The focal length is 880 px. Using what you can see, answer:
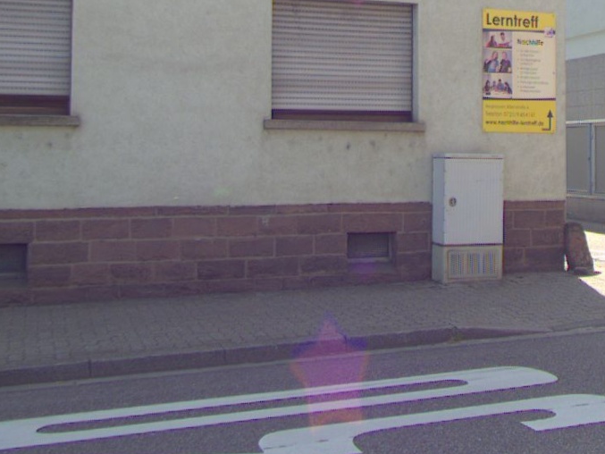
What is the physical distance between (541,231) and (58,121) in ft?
18.6

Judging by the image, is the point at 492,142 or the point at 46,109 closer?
the point at 46,109

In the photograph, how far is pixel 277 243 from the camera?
31.3 feet

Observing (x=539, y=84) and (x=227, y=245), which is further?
(x=539, y=84)

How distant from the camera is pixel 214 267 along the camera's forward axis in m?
9.37

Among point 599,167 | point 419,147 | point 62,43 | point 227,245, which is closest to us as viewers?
point 62,43

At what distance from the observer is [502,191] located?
10.3 m

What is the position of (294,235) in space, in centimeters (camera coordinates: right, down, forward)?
(-8, 8, 956)

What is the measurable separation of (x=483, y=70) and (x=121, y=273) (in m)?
4.61

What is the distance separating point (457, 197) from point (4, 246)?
4.74m

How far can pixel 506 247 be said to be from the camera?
34.0 feet

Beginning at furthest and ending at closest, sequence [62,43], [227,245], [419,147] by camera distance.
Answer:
1. [419,147]
2. [227,245]
3. [62,43]

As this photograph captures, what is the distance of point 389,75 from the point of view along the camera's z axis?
9.92 metres

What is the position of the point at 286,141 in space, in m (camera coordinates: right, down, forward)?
(-0.17, -0.89, 9.48)

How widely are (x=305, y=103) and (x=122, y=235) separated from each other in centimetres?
238

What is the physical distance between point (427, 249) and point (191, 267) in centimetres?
261

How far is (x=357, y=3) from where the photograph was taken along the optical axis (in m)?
9.74

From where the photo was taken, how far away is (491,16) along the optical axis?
33.1ft

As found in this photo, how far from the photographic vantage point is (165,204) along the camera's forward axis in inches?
360

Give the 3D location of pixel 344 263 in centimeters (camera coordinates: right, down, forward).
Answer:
(47, 38, 984)

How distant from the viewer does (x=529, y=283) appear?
943 cm

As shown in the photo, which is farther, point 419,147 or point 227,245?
point 419,147

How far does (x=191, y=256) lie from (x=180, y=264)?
15 centimetres
